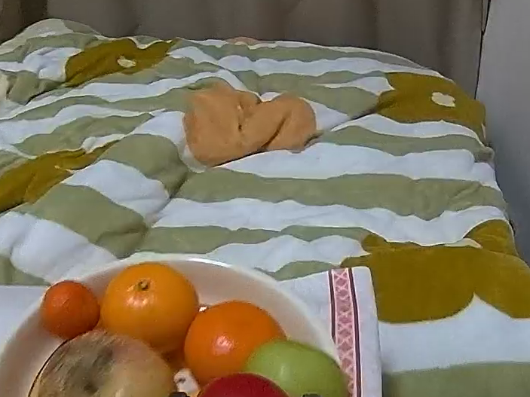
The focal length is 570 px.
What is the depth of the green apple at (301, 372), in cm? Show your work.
True size ≈ 4.8 cm
Edges: (254, 351), (347, 394)
Apparent size = √((347 - 254)² + (394 - 351)²) = 102 px
Depth = focal length × true size / apparent size = 570 × 4.8 / 102 = 26.8 cm
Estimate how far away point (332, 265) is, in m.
0.586
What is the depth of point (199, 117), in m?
0.858
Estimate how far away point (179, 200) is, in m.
0.801
